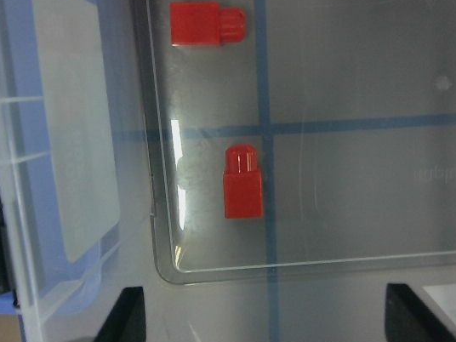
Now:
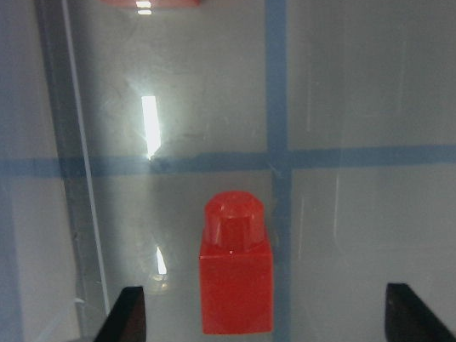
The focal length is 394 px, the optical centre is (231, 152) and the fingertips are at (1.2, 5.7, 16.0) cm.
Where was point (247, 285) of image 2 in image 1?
[248, 189]
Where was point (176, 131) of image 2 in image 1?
[210, 114]
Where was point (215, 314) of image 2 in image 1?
[231, 206]
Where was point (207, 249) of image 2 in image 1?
[227, 172]
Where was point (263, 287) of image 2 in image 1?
[256, 190]
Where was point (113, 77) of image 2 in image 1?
[176, 85]
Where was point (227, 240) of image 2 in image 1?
[237, 166]
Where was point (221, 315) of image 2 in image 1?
[234, 206]
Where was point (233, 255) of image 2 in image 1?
[240, 173]
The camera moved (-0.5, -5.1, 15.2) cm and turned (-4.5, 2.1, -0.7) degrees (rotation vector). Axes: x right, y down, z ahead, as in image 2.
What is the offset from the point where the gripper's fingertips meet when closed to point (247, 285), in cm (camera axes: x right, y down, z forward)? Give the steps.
Match in image 1: (248, 189)
Lens distortion: small
Corrected for the turn = (248, 189) rotated by (4.5, -2.1, 0.7) degrees = (233, 158)
Shift in y = 158 - 285 = -127 px
Pixels from centre = 158 - 152 = 6 px
Depth = (focal length * move down - pixels from centre * move ahead) / shift = (394 * (-5.1) - 6 * 15.2) / (-127) = (-2009.4 - 91.2) / (-127) = -2100.6 / (-127) = 16.5 cm
Right of the camera = (x - centre x) * depth / focal length = (247 - 231) * 16.5 / 394 = 0.7 cm
Down from the camera = (y - centre y) * depth / focal length = (285 - 152) * 16.5 / 394 = 5.6 cm
From the fingertips = (right, down, depth) - fingertips = (0.7, 5.6, 16.5) - (1.2, 5.7, 16.0) = (-0.5, -0.1, 0.5) cm
Between the fingers? yes
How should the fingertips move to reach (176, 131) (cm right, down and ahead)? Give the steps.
Match in image 1: (210, 114)
Lens distortion: small
Corrected for the turn = (210, 114) rotated by (4.5, -2.1, 0.7) degrees = (196, 82)
Shift in y = 82 - 131 = -49 px
Pixels from centre = 82 - 152 = -70 px
Depth = (focal length * move down - pixels from centre * move ahead) / shift = (394 * (-5.1) - (-70) * 15.2) / (-49) = (-2009.4 - (-1064)) / (-49) = -945.4 / (-49) = 19.3 cm
Right of the camera = (x - centre x) * depth / focal length = (176 - 231) * 19.3 / 394 = -2.7 cm
Down from the camera = (y - centre y) * depth / focal length = (131 - 152) * 19.3 / 394 = -1.0 cm
From the fingertips = (right, down, depth) - fingertips = (-2.7, -1.0, 19.3) - (1.2, 5.7, 16.0) = (-3.9, -6.7, 3.3) cm
Between the fingers? no
